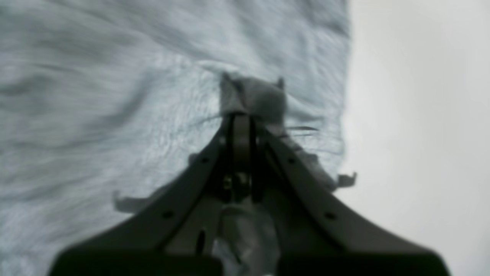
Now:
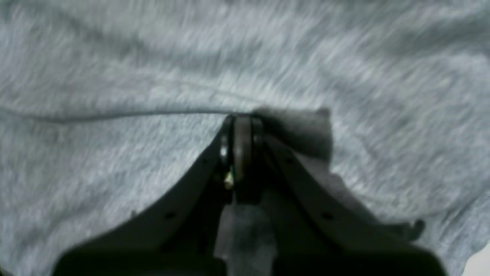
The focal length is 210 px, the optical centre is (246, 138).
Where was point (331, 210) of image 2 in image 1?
on the gripper
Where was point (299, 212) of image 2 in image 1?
on the gripper
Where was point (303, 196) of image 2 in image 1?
on the gripper
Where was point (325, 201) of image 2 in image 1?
on the gripper
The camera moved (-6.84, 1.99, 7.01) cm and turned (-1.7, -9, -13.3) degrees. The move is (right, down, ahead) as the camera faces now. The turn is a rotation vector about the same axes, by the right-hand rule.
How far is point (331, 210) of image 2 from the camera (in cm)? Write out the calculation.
Same point in image 1: it moves with the camera, so can't triangulate
Depth ~ 6.1 cm
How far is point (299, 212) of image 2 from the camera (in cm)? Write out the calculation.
Same point in image 1: it moves with the camera, so can't triangulate
Depth ~ 6.4 cm
